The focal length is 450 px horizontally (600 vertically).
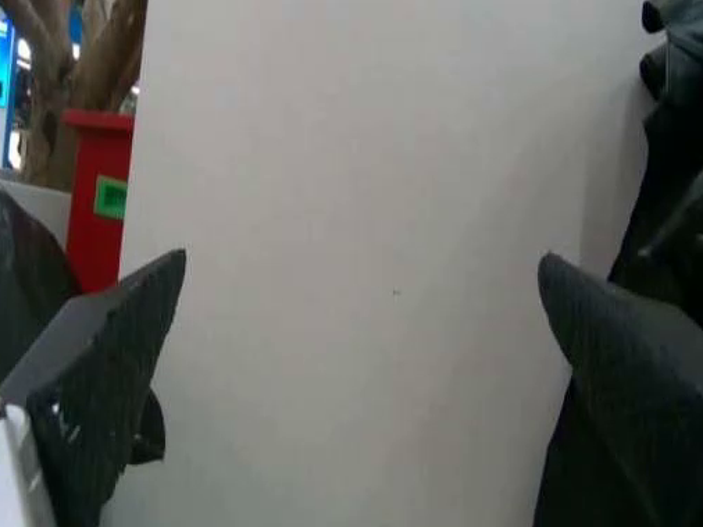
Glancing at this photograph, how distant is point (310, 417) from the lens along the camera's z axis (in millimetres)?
425

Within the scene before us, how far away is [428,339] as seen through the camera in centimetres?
41.4

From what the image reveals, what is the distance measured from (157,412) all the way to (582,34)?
0.468 metres

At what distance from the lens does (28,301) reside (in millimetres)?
357

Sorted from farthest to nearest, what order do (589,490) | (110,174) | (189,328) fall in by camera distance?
1. (110,174)
2. (189,328)
3. (589,490)

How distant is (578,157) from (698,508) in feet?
1.196

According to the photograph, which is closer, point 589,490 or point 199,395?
point 589,490

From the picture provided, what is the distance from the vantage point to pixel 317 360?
42.2cm

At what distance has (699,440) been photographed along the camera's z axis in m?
0.075

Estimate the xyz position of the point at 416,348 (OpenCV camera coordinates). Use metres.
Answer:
(0.058, 0.058, 0.415)

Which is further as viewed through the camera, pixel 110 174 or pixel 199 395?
pixel 110 174

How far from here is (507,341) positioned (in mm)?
409

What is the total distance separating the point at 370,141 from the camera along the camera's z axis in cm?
40.9

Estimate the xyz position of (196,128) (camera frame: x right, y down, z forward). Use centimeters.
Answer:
(-14.7, -9.6, 41.9)

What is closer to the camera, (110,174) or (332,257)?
(332,257)

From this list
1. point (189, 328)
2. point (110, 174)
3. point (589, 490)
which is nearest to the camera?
point (589, 490)

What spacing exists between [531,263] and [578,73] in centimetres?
12.7

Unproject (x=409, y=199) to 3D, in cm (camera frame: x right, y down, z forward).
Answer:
(5.1, -4.3, 40.9)

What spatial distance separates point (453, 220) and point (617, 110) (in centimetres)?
15.2

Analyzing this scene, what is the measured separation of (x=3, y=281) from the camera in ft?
1.118

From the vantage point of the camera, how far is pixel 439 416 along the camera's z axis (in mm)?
416

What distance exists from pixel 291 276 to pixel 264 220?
0.046 meters

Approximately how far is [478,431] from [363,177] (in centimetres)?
20.2
